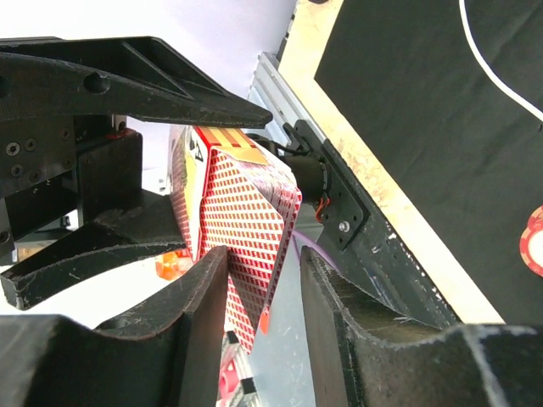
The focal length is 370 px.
(1) Ranking pixel <453, 262> and pixel <35, 234> by distance from the camera, which comes out farther? Tell me briefly.
Solution: Of the two, pixel <453, 262> and pixel <35, 234>, the farther is pixel <453, 262>.
(2) Checking: how far is pixel <89, 237> from my camera right now? No need to be exact. Tell me briefly.
Solution: The camera sees pixel <89, 237> at a depth of 189 mm.
(3) Can you measure pixel <453, 262> to pixel <360, 246>? No need to be exact. Tell me briefly.
Solution: The distance from pixel <453, 262> to pixel <360, 246> is 123 mm.
(4) farther from camera: pixel <184, 343> than pixel <473, 139>?
Solution: no
(5) Distance of pixel <360, 246> from the lens? No need to be exact. Tell me briefly.
Solution: Pixel <360, 246> lies at roughly 438 mm from the camera.
